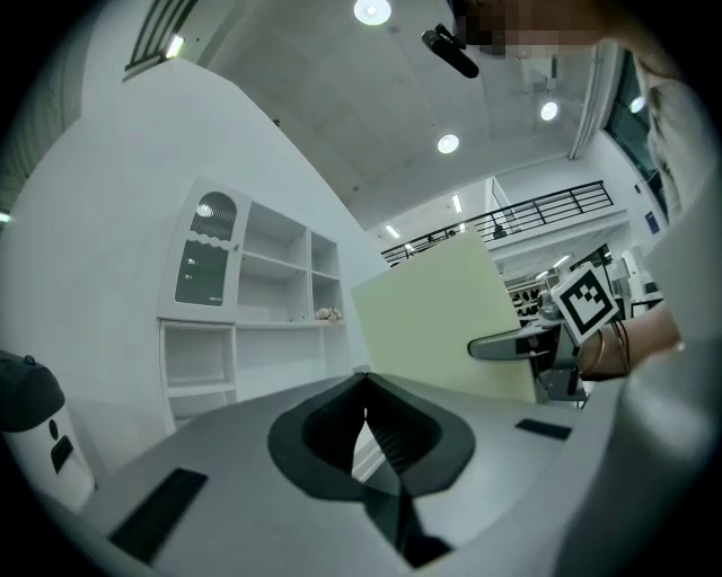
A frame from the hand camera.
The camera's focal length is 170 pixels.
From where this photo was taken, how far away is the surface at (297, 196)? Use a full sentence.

Measured from the camera, the surface at (297, 196) is 1.38 metres away.

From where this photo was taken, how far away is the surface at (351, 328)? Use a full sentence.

Measured from the camera, the surface at (351, 328) is 1.48 metres away.

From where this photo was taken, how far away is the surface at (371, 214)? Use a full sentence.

Measured from the camera, the surface at (371, 214) is 5.74 metres away.

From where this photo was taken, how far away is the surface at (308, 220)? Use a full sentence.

Measured from the camera, the surface at (308, 220) is 1.44 metres away.

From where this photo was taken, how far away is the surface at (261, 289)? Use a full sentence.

Measured from the camera, the surface at (261, 289) is 0.93 metres away.

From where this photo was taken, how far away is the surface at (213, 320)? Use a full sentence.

Measured from the camera, the surface at (213, 320) is 0.51 metres away.

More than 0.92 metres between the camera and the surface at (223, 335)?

nope

